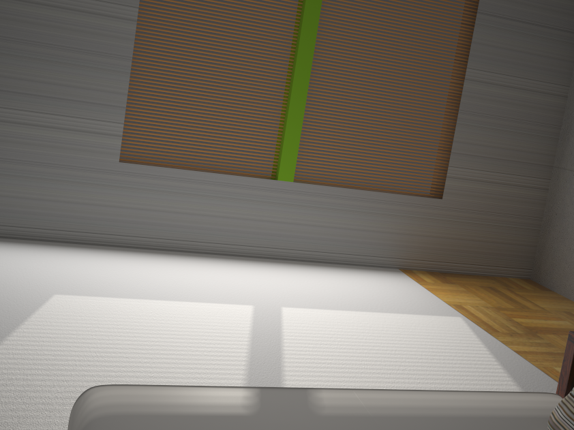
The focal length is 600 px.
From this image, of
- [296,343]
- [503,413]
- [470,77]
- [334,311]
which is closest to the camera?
[503,413]

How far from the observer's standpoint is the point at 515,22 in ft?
17.0

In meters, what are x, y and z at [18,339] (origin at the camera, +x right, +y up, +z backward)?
(-1.30, -0.60, -2.97)

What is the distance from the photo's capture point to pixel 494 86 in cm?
528

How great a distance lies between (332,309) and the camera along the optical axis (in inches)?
162

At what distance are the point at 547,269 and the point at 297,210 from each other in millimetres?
2424

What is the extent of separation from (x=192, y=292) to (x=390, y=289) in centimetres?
162

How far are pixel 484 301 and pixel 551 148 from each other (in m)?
1.71

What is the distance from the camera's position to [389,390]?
1.91 m

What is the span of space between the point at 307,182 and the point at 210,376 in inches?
102

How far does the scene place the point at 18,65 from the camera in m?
4.20

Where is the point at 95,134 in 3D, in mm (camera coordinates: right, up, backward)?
(-1435, 602, -4455)

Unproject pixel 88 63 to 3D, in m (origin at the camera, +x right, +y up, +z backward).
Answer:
(-1.46, 1.11, -4.32)

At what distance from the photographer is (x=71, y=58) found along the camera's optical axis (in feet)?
14.0

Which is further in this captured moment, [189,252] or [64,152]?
[189,252]

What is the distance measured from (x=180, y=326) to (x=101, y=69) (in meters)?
2.08

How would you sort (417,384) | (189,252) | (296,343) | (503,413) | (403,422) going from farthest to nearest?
(189,252) → (296,343) → (417,384) → (503,413) → (403,422)

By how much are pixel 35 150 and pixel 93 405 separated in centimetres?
325

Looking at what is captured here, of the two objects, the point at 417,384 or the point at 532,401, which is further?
the point at 417,384

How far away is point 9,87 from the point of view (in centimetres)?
422

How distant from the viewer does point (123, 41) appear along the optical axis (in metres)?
4.35

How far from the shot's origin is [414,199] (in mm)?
5313
